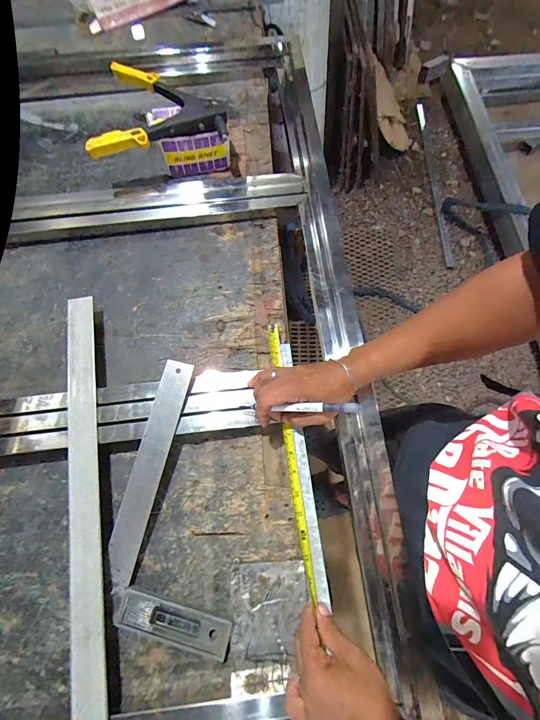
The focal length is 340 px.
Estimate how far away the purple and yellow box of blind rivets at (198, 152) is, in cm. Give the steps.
Opposite edges: (164, 159), (230, 149)
Actual span across the line of sight ≈ 12.8 cm
Span in pixels = √((230 - 164)² + (159 - 149)²) = 67 px
Depth = focal length × actual span / span in pixels = 340 × 12.8 / 67 = 65.0 cm
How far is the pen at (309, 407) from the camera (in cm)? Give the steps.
Opposite edges: (271, 408), (360, 407)
Actual span across the line of sight ≈ 11.5 cm
Span in pixels = √((360 - 271)² + (408 - 407)²) = 89 px
Depth = focal length × actual span / span in pixels = 340 × 11.5 / 89 = 43.9 cm
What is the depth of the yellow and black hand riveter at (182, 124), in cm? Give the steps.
Opposite edges: (98, 135), (227, 134)
Actual span across the line of sight ≈ 23.8 cm
Span in pixels = √((227 - 98)² + (135 - 134)²) = 129 px
Depth = focal length × actual span / span in pixels = 340 × 23.8 / 129 = 62.7 cm
